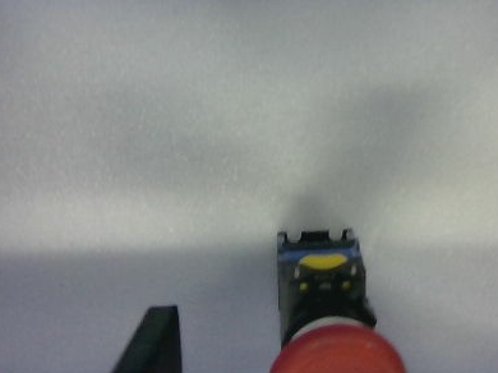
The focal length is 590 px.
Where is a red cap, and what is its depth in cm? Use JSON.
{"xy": [337, 367], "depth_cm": 16.2}
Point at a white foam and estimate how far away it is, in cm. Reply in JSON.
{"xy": [119, 134], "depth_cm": 21.9}
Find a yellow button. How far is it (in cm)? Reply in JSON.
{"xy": [331, 261], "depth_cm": 19.7}
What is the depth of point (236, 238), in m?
0.230
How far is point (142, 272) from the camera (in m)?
0.230
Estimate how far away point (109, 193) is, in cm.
22.3
